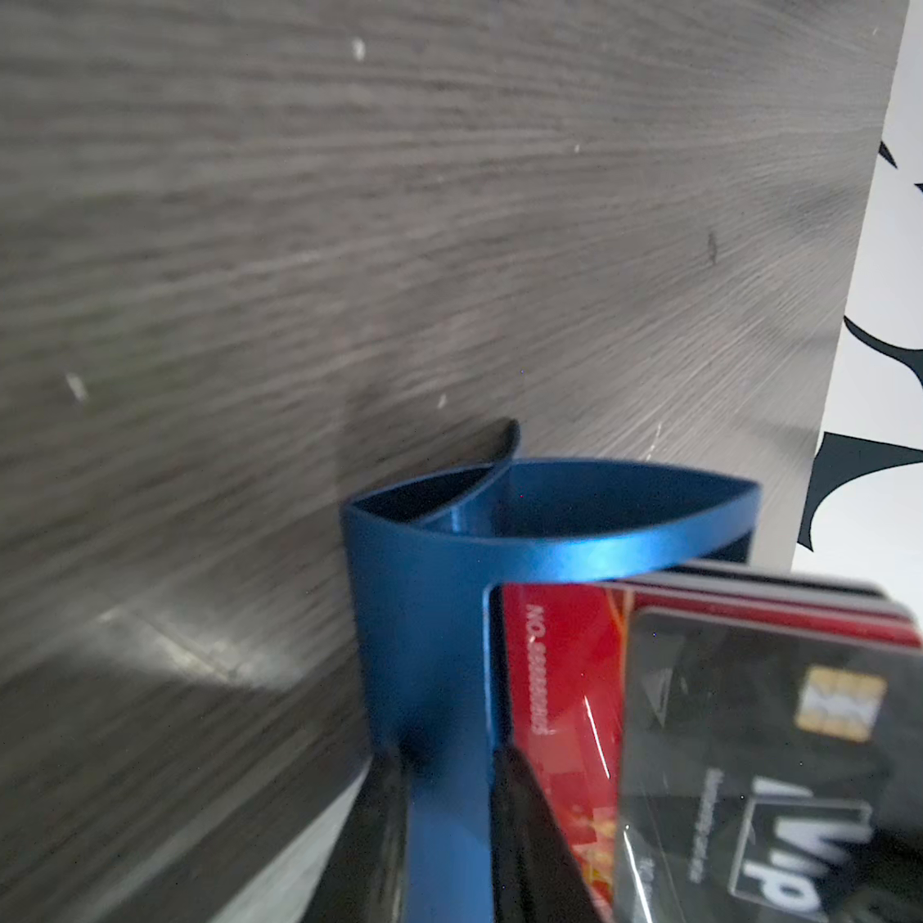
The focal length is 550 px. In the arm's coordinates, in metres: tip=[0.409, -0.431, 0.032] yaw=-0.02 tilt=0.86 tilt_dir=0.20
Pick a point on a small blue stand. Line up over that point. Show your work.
Small blue stand: at (459, 543)
Spot straight below the gripper: (388, 757)
Offset right in the image: about -0.008 m, after correcting for the viewing angle (in raw pixels, the point is right of the landing spot)
Offset up in the image: about 0.050 m
Image right, in the arm's axes = (cos(yaw), sin(yaw)) = (cos(-0.02), sin(-0.02)) = (1.000, -0.020)
Image up, in the arm's axes = (-sin(yaw), cos(yaw)) = (0.020, 1.000)
Move = offset right * image right + offset up * image up = -0.008 * (1.000, -0.020) + 0.050 * (0.020, 1.000) = (-0.007, 0.050) m
Goal = tip + move = (0.409, -0.431) + (-0.007, 0.050) = (0.402, -0.381) m
Distance to move = sqrt((-0.007)^2 + 0.050^2) = 0.050 m
Already lined up (within 0.02 m)? 0.050 >= 0.02, so no
